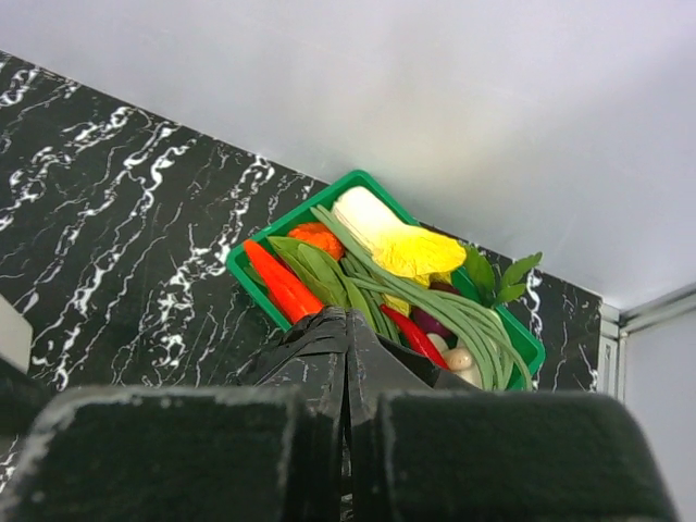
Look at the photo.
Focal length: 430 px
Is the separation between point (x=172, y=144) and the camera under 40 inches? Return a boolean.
True
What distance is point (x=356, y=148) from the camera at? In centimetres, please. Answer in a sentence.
Point (x=356, y=148) appears at a camera distance of 59.9 centimetres.
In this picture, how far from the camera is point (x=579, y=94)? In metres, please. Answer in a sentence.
The depth of point (x=579, y=94) is 0.429 metres.
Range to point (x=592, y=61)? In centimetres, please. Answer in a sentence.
The distance from the camera to point (x=592, y=61) is 39.9 centimetres.
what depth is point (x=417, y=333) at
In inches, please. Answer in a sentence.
The estimated depth of point (x=417, y=333) from the camera is 20.7 inches.
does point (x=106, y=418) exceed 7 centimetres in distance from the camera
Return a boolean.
False
